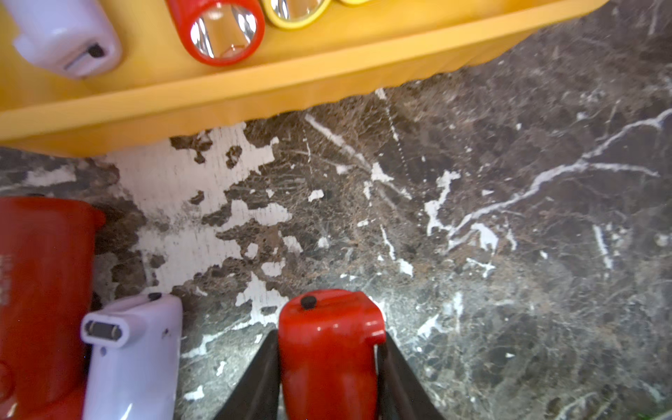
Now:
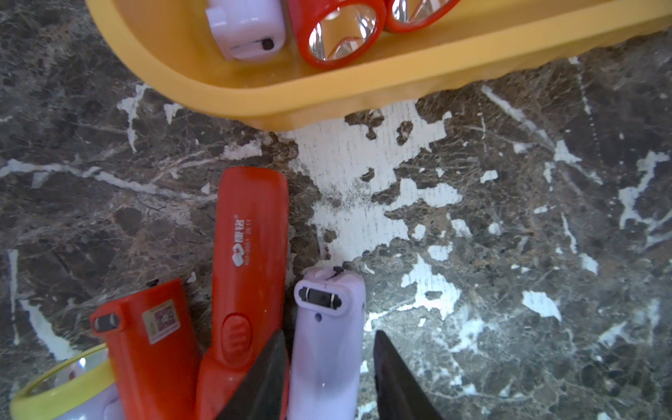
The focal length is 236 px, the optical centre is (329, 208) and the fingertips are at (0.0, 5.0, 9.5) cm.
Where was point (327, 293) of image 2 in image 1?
[110, 324]
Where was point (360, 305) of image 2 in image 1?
[159, 332]
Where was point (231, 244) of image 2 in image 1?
out of view
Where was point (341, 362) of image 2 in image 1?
[128, 395]
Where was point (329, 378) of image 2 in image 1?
[113, 413]
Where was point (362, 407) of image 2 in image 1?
out of view
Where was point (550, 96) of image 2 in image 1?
[365, 125]
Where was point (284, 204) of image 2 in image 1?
[83, 233]
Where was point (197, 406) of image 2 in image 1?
out of view
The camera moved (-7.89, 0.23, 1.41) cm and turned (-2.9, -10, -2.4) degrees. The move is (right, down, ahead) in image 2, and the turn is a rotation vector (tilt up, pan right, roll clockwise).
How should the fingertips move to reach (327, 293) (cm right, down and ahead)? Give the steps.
In image 1: (110, 324)
Lens distortion: small
Without the rotation = (110, 324) rotated by (2.9, 10, 2.4) degrees = (176, 289)
Disparity in x = 176 − 327 = -151 px
Pixels from centre = 176 − 329 = -153 px
Depth = (focal length × move right − pixels from centre × move ahead) ÷ disparity = (236 × (-7.89) − (-153) × 1.41) ÷ (-151) = (-1862.04 − (-215.73)) ÷ (-151) = -1646.31 ÷ (-151) = 10.9 cm
Right of the camera ≈ -0.1 cm
Down from the camera ≈ 3.7 cm
Offset = (right, down, depth) − fingertips = (-0.1, 3.7, 10.9) − (0.0, 5.0, 9.5) = (-0.1, -1.3, 1.4) cm
Between the fingers? no
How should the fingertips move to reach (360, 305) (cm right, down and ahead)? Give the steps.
In image 1: (159, 332)
Lens distortion: small
Without the rotation = (159, 332) rotated by (2.9, 10, 2.4) degrees = (214, 300)
Disparity in x = 214 − 360 = -146 px
Pixels from centre = 214 − 329 = -115 px
Depth = (focal length × move right − pixels from centre × move ahead) ÷ disparity = (236 × (-7.89) − (-115) × 1.41) ÷ (-146) = (-1862.04 − (-162.15)) ÷ (-146) = -1699.89 ÷ (-146) = 11.6 cm
Right of the camera ≈ 1.5 cm
Down from the camera ≈ 4.5 cm
Offset = (right, down, depth) − fingertips = (1.5, 4.5, 11.6) − (0.0, 5.0, 9.5) = (1.5, -0.5, 2.1) cm
Between the fingers? no
